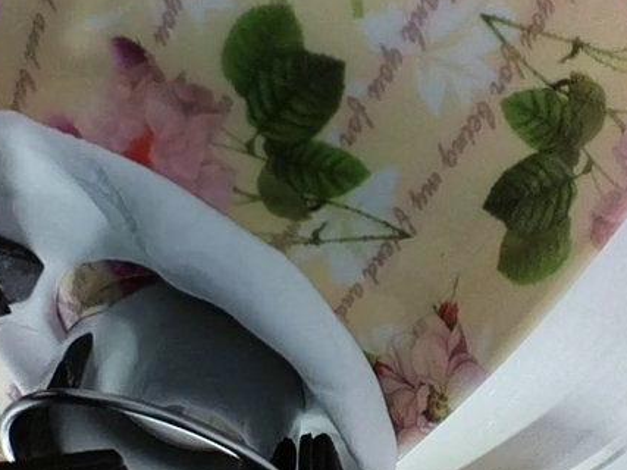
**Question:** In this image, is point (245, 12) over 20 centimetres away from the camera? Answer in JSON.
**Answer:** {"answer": false}

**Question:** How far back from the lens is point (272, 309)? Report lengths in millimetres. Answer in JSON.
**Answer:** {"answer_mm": 91}

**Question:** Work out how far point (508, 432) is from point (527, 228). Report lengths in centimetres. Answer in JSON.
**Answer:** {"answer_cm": 6.1}

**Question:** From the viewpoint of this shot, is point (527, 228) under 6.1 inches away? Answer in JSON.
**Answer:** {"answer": true}

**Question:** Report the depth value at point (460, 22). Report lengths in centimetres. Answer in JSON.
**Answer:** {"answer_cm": 7.8}

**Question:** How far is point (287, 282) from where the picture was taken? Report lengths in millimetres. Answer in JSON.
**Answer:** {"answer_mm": 91}

